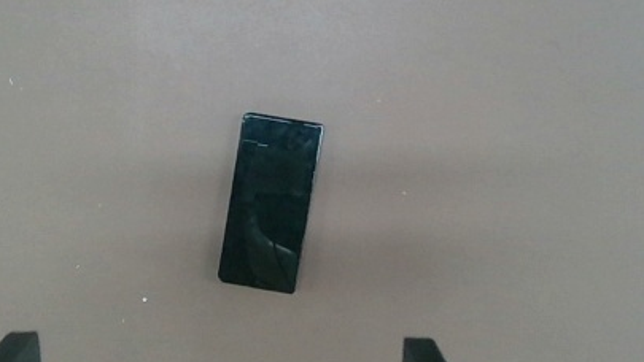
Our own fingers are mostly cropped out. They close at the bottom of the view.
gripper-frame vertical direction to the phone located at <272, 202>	down
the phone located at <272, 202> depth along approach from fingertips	38.5 centimeters
